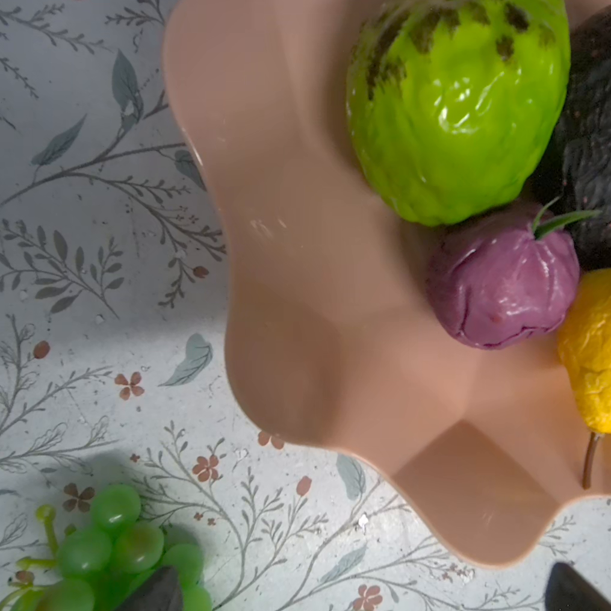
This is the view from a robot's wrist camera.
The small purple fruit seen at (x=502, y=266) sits 14 cm from the camera.
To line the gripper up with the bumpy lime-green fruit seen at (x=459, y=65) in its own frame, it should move 3 cm to the right and 10 cm up.
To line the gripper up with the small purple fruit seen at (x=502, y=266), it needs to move 5 cm to the right.
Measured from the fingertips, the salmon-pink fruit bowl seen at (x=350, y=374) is 8 cm away.
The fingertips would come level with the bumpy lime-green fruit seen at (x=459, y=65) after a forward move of 7 cm.
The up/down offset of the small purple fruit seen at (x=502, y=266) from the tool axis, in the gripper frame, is 5 cm up.
